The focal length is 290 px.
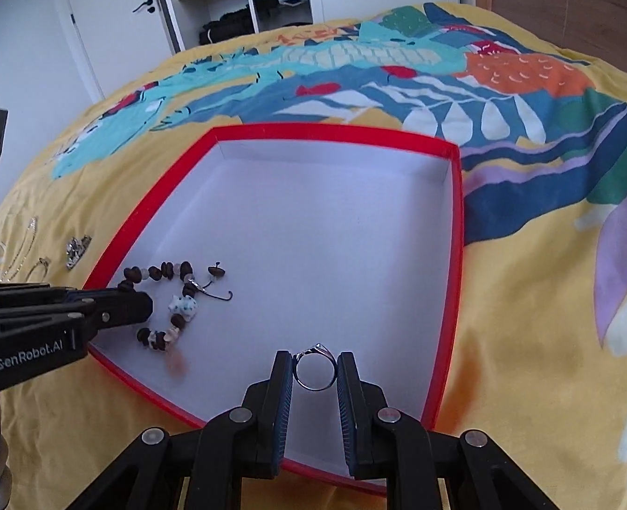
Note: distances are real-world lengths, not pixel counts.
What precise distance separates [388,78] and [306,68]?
15.1 cm

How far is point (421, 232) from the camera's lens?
0.171 meters

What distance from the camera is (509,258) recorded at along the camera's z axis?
13.9 centimetres

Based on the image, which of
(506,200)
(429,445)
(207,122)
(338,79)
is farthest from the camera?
(338,79)

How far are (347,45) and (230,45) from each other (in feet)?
1.632

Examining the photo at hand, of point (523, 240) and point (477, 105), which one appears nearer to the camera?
point (523, 240)

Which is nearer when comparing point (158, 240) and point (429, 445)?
point (429, 445)

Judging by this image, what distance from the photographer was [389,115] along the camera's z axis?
25.6cm

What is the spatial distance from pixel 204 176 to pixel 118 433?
0.210 m

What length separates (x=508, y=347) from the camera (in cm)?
11.4

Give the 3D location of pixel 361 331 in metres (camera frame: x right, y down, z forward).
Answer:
(0.024, 0.039, 0.141)

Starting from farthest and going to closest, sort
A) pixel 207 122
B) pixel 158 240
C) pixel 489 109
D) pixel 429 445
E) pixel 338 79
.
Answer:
1. pixel 338 79
2. pixel 207 122
3. pixel 489 109
4. pixel 158 240
5. pixel 429 445

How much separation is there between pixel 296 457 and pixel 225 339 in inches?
2.94

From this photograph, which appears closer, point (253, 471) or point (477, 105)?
point (253, 471)

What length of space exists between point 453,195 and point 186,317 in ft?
0.573

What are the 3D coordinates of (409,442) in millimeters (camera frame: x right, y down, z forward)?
(25, 47, 59)

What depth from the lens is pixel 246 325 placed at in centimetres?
15.5

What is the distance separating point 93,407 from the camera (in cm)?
12.5

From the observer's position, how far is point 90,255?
0.217 meters

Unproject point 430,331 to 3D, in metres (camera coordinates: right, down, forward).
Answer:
(0.059, 0.037, 0.133)

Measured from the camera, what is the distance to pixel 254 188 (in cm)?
22.5

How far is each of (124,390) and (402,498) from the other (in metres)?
0.165

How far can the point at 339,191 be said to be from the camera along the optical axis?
0.207 m
